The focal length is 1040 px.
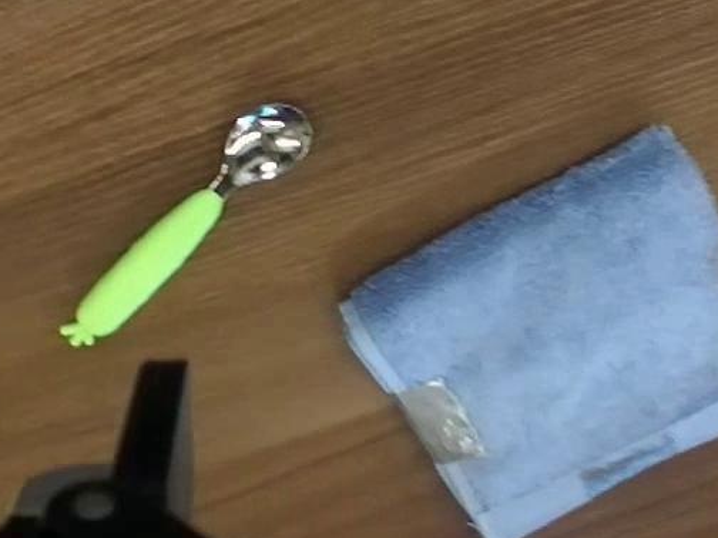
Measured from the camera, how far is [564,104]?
0.468 m

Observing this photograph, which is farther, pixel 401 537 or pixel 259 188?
pixel 401 537

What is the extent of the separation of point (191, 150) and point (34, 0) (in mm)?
90

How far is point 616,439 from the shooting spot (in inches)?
20.58

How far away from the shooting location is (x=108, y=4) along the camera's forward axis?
424mm

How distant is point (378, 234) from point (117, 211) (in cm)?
12.0

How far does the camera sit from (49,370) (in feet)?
1.631

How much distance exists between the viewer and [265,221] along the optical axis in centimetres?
47.6

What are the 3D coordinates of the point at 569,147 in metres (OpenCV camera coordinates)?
(0.094, -0.055, 0.479)

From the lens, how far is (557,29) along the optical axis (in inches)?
17.80

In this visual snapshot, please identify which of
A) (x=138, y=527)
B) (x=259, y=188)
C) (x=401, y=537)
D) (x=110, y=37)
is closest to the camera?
(x=138, y=527)

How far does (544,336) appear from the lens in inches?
19.36

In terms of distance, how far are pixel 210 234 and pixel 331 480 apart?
15.5 cm

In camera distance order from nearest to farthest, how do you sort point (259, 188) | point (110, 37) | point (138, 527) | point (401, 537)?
1. point (138, 527)
2. point (110, 37)
3. point (259, 188)
4. point (401, 537)

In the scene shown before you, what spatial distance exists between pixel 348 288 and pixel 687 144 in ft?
0.551

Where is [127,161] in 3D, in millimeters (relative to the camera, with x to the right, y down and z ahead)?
(-102, -47, 456)

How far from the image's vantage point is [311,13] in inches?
17.19

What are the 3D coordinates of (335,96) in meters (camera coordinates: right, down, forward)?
(-0.011, -0.075, 0.454)

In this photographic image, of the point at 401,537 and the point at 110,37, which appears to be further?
the point at 401,537

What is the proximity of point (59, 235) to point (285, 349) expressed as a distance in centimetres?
12.1

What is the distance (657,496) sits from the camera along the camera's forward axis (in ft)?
1.884
